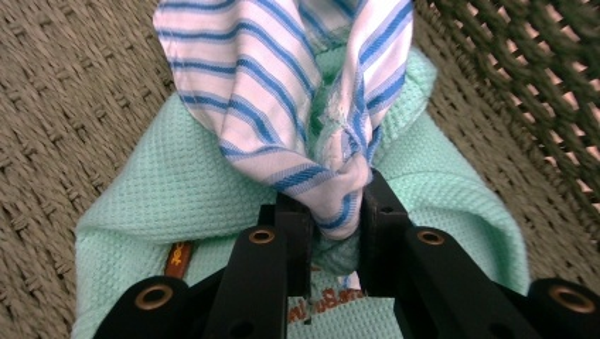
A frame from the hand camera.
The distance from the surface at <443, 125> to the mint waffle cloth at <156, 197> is 134 millimeters.
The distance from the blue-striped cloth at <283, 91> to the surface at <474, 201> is 92 millimeters.
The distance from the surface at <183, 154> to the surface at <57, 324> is 84 millimeters.
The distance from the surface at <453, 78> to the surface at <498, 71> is 20 millimeters.
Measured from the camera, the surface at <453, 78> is 155 millimeters away.
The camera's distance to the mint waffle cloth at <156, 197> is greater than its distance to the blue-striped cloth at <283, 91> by 24 millimeters.
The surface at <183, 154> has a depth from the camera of 111 millimeters.
